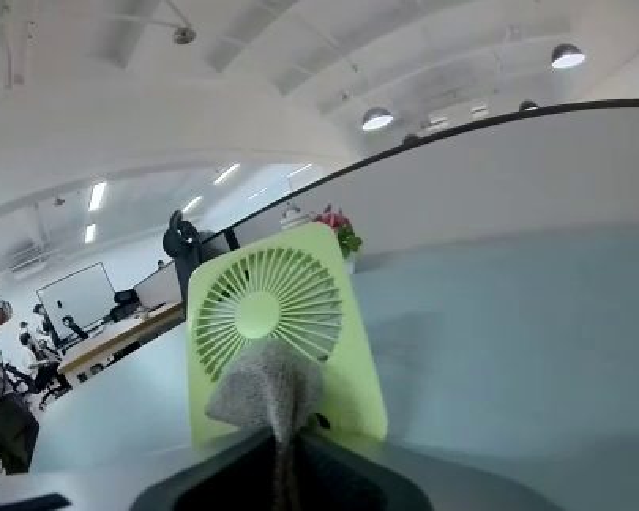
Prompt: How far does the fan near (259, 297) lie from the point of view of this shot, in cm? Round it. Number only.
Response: 17

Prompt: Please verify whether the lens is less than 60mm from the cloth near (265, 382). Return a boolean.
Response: false

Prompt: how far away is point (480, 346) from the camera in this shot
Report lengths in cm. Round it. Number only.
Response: 17

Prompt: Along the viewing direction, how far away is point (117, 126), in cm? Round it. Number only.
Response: 192

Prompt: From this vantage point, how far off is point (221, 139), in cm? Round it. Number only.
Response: 299

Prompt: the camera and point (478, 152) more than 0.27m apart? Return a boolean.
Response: true

